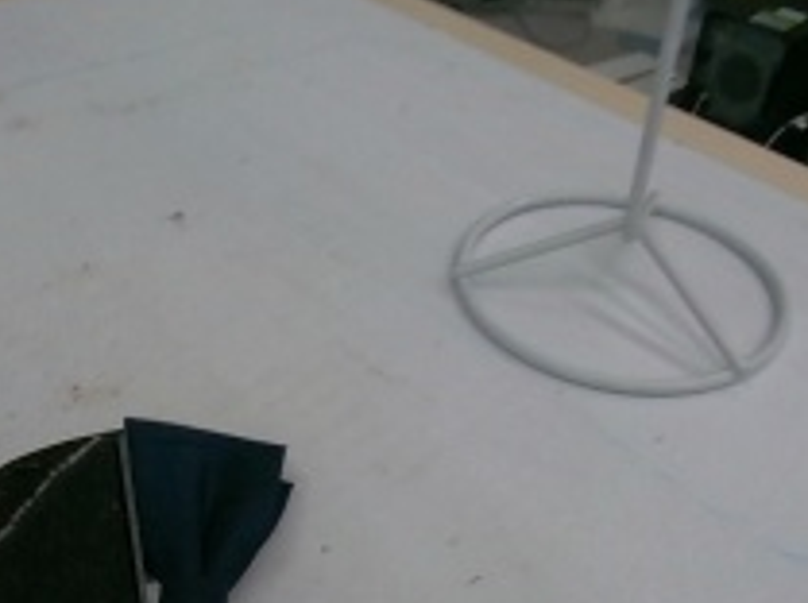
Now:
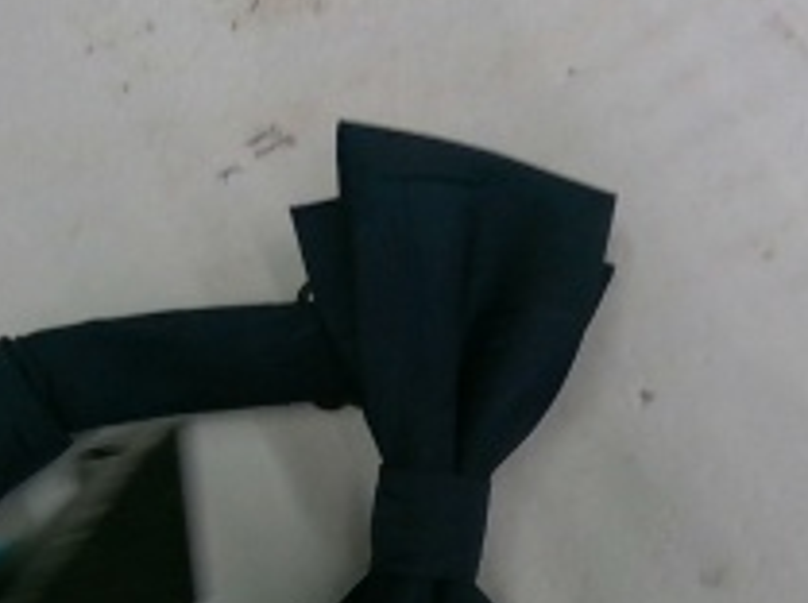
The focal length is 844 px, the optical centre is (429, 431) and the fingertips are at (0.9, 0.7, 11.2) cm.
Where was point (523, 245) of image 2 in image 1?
[234, 471]
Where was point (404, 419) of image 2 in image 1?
[169, 554]
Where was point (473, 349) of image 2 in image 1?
[210, 524]
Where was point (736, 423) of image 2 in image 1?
[379, 553]
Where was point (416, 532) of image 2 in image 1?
out of view
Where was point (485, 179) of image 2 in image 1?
[209, 443]
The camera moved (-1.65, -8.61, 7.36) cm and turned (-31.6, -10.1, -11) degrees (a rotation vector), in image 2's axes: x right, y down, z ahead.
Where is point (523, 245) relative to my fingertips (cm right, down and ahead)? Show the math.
In image 1: (234, 471)
Lens distortion: small
With the camera's turn undone = (234, 471) rotated by (31.6, 10.1, 11) degrees = (417, -57)
Parallax in y = -57 - 245 = -302 px
Pixels from centre = -57 - 431 = -488 px
Depth = (focal length * move down - pixels from centre * move ahead) / parallax = (844 * (-8.61) - (-488) * 7.36) / (-302) = (-7266.84 - (-3591.68)) / (-302) = -3675.16 / (-302) = 12.2 cm
Right of the camera = (x - centre x) * depth / focal length = (523 - 429) * 12.2 / 844 = 1.4 cm
Down from the camera = (y - centre y) * depth / focal length = (245 - 431) * 12.2 / 844 = -2.7 cm
Offset = (right, down, depth) - fingertips = (1.4, -2.7, 12.2) - (0.9, 0.7, 11.2) = (0.5, -3.4, 1.0) cm
Between the fingers? no
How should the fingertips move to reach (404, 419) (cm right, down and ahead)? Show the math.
In image 1: (169, 554)
Lens distortion: small
With the camera's turn undone = (169, 554) rotated by (31.6, 10.1, 11) degrees = (340, 31)
Parallax in y = 31 - 419 = -388 px
Pixels from centre = 31 - 431 = -400 px
Depth = (focal length * move down - pixels from centre * move ahead) / parallax = (844 * (-8.61) - (-400) * 7.36) / (-388) = (-7266.84 - (-2944)) / (-388) = -4322.84 / (-388) = 11.1 cm
Right of the camera = (x - centre x) * depth / focal length = (404 - 429) * 11.1 / 844 = -0.3 cm
Down from the camera = (y - centre y) * depth / focal length = (419 - 431) * 11.1 / 844 = -0.2 cm
Offset = (right, down, depth) - fingertips = (-0.3, -0.2, 11.1) - (0.9, 0.7, 11.2) = (-1.2, -0.9, -0.1) cm
Between the fingers? yes
